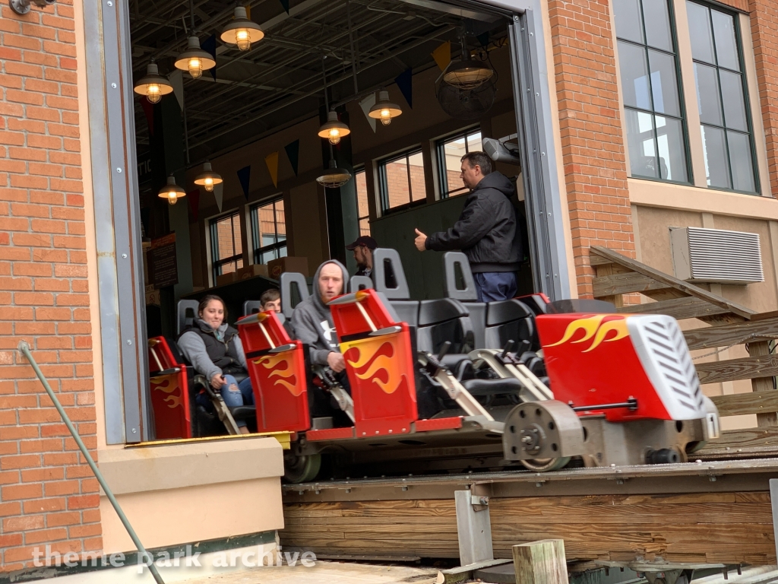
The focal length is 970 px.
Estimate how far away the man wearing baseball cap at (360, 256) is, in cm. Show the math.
Opposite edges: (361, 236), (361, 275)
True size: about 35.3 cm
Size in pixels = 275 - 236 = 39 px
Distance from the camera = focal length * true size / size in pixels = 970 * 35.3 / 39 = 878.0 cm
